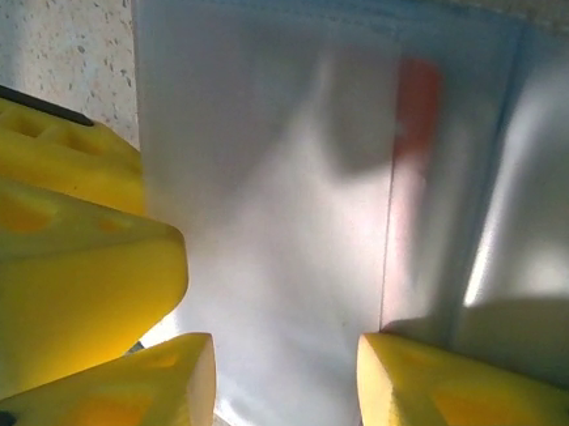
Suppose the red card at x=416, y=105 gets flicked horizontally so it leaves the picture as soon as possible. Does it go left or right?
right
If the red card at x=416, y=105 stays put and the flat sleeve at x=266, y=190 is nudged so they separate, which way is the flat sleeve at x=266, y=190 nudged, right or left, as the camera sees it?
left
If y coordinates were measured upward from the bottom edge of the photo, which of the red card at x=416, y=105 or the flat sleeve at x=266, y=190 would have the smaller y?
the flat sleeve
